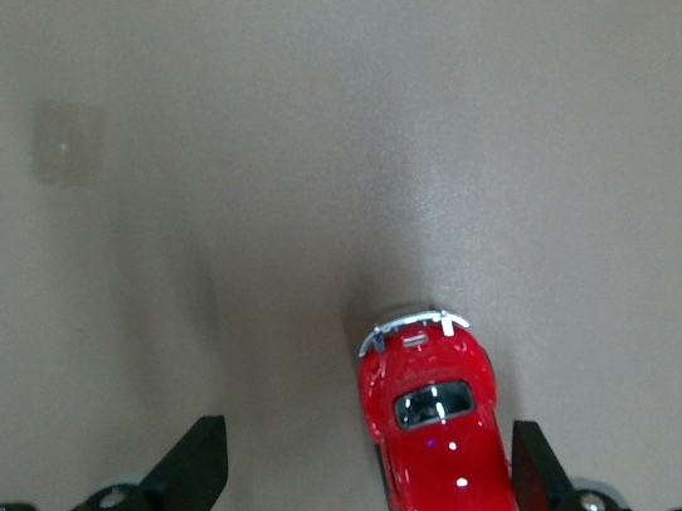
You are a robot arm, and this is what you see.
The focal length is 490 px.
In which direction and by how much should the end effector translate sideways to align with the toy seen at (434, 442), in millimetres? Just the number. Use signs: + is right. 19
